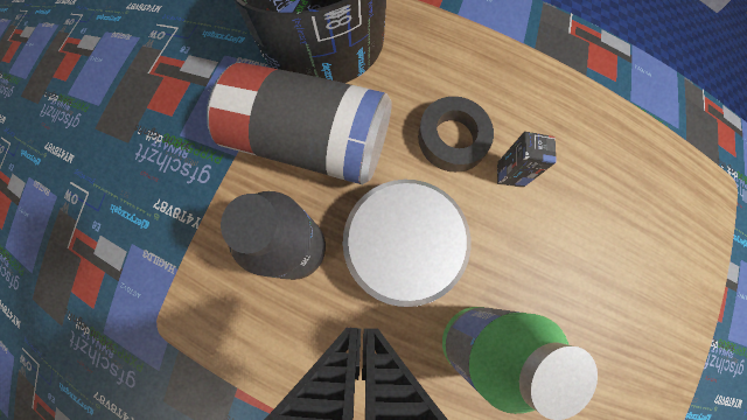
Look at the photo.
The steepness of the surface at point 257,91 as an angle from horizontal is 0°.
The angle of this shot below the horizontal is 78°.
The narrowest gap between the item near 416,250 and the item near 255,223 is 0.015 meters.
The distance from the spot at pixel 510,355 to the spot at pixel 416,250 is 0.104 meters.
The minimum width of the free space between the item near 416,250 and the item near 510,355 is 0.020 meters.
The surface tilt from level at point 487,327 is 89°.
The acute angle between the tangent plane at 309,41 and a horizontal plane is 89°.
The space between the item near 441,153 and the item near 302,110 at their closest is 0.023 meters.
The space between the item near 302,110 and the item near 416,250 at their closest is 0.007 meters.
